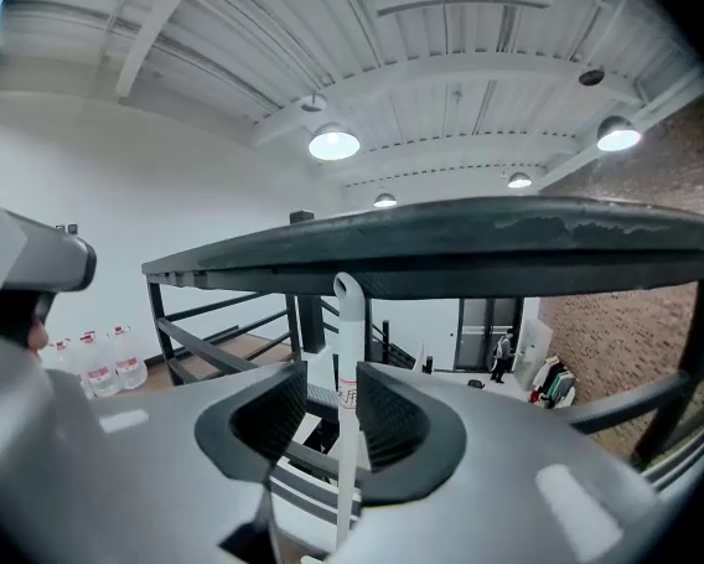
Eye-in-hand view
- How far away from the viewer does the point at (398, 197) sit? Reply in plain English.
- It's roughly 4941 millimeters from the lens.
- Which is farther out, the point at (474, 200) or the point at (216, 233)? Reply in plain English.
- The point at (216, 233) is deeper.
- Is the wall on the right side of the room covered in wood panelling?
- No, the wall on the right is brick.
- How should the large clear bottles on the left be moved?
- Grip firmly and keep upright.
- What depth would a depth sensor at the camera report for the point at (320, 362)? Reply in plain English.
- Roughly 1548 millimeters.
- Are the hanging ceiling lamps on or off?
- The hanging lamps are switched on.
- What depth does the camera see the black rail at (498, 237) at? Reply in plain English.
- Approximately 110 millimeters.
